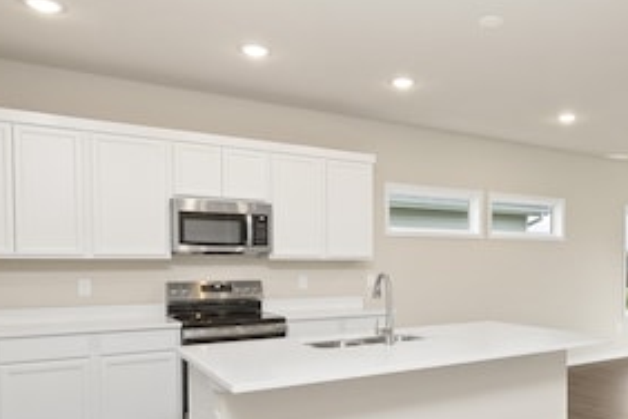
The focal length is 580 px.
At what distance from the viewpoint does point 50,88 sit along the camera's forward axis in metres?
4.78

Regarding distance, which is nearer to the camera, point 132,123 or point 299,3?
point 299,3

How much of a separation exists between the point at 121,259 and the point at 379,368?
2.87 metres

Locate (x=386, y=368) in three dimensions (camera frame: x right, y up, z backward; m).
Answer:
(0.32, -0.68, -2.37)

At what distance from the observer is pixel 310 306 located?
5.33 meters

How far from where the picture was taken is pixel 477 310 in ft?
20.4

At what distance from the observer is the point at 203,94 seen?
17.1 feet

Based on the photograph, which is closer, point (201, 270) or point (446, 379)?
point (446, 379)

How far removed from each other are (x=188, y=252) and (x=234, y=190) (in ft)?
2.02

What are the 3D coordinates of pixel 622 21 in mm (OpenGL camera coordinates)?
(1822, 1104, -3249)

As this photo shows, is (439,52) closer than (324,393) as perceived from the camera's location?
No

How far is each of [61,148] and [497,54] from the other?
9.92 ft

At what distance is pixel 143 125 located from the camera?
4918 millimetres

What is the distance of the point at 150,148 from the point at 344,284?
6.77 ft

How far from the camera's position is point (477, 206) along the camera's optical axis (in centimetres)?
636

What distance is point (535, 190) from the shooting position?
6.73 meters

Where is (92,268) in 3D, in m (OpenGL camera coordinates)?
(-1.57, -0.48, -4.70)

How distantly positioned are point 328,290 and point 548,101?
8.66 ft

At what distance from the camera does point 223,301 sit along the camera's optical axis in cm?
495

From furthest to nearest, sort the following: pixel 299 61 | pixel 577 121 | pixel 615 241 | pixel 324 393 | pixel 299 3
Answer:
pixel 615 241 > pixel 577 121 > pixel 299 61 > pixel 299 3 > pixel 324 393

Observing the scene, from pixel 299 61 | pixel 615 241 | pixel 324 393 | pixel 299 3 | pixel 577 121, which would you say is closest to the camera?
pixel 324 393

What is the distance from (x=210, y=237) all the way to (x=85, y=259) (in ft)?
2.85

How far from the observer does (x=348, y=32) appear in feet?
12.2
